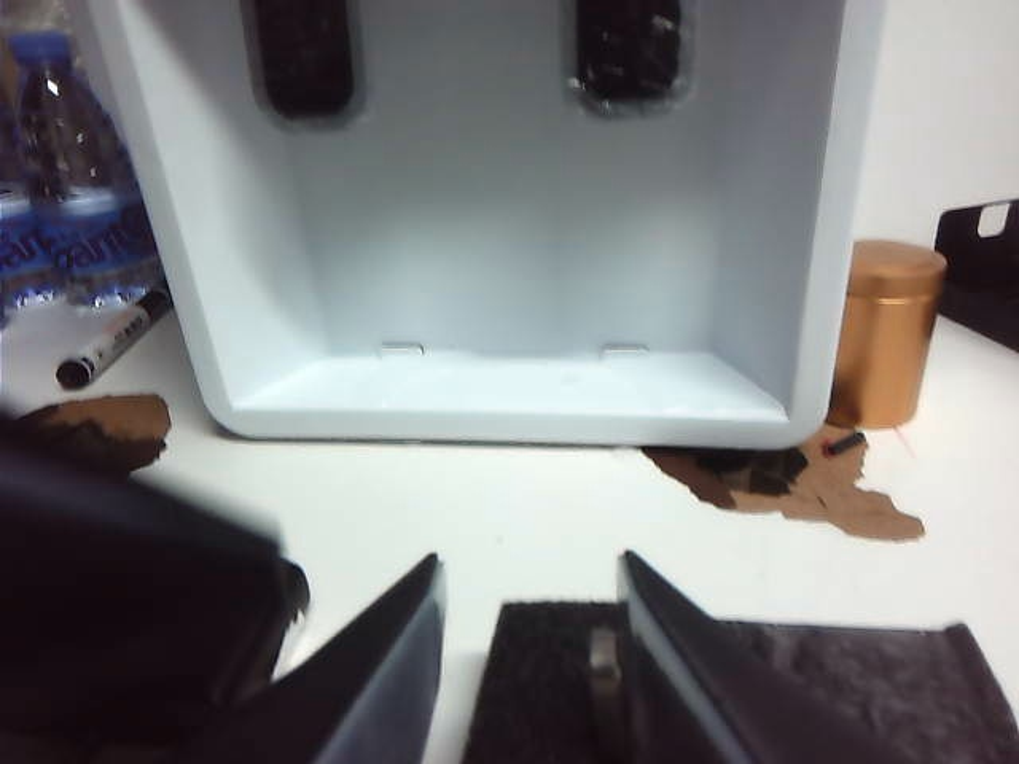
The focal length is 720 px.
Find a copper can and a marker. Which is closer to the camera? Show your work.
Copper can: at (887, 327), depth ≈ 26.9 cm
Marker: at (110, 341), depth ≈ 41.3 cm
Compare the depths: 26.9 < 41.3
Closer: copper can
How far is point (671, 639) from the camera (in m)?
0.078
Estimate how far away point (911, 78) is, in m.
0.431
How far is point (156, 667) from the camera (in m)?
0.095
